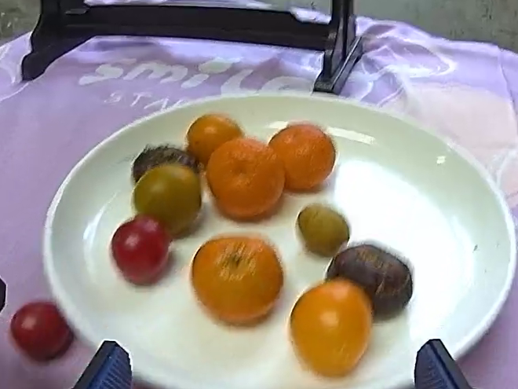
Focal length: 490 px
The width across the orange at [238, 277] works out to 4.2 cm.
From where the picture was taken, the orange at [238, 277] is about 21.0 cm away.
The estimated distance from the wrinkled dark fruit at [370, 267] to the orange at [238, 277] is 6.1 cm.
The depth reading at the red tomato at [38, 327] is 20.4 cm.
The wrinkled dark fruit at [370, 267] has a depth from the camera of 22.3 cm.
